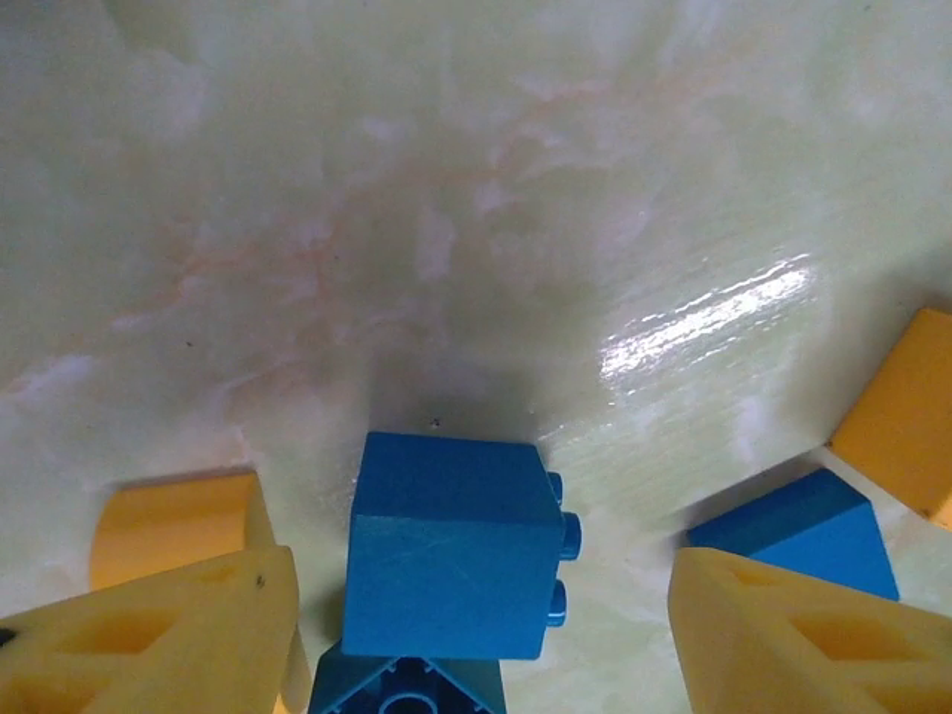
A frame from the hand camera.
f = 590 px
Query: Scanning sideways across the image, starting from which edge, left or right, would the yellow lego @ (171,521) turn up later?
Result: right
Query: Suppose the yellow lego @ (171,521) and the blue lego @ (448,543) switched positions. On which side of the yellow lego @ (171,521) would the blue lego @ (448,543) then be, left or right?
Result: left
